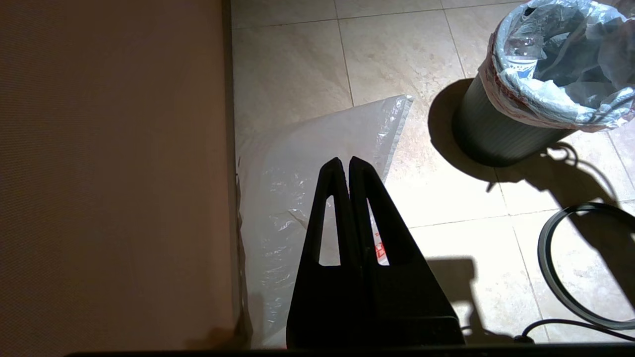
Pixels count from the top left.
the spot at x=71, y=164 / the bin at pixel x=496, y=134 distance (mm) ... 661
the bin at pixel x=496, y=134 z distance from camera (mm) ... 625
closest between the spot at x=79, y=68 and the spot at x=253, y=254 ... spot at x=79, y=68
sensor-to-spot at x=218, y=217 distance (mm) ... 547
range to the spot at x=111, y=144 (mm) ... 262
